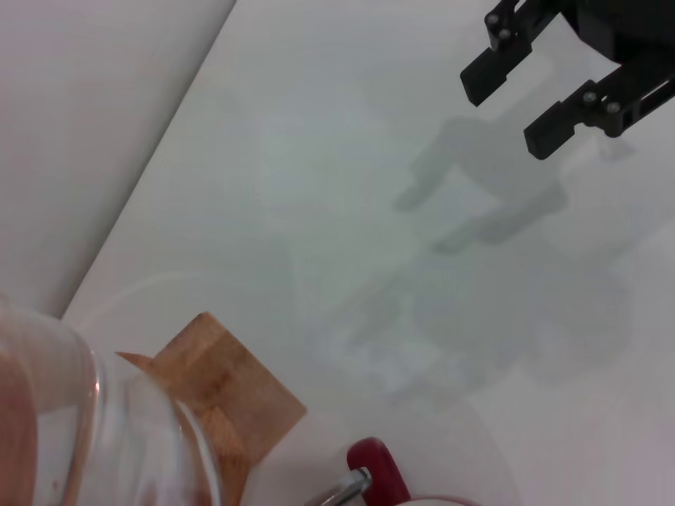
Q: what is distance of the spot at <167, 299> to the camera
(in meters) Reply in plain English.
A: Along the camera's viewing axis, the spot at <167, 299> is 0.393 m out.
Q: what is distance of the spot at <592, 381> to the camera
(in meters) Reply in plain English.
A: Along the camera's viewing axis, the spot at <592, 381> is 0.319 m out.
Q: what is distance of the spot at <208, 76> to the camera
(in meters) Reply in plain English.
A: Along the camera's viewing axis, the spot at <208, 76> is 0.470 m out.
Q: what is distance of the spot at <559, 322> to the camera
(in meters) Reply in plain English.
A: Along the camera's viewing axis, the spot at <559, 322> is 0.335 m out.
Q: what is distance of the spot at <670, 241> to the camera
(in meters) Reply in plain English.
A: Along the camera's viewing axis, the spot at <670, 241> is 0.342 m out.
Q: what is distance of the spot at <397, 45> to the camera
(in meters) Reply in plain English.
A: Along the camera's viewing axis, the spot at <397, 45> is 0.443 m out.
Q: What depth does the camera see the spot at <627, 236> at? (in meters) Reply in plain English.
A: In camera coordinates, the spot at <627, 236> has a depth of 0.348 m.
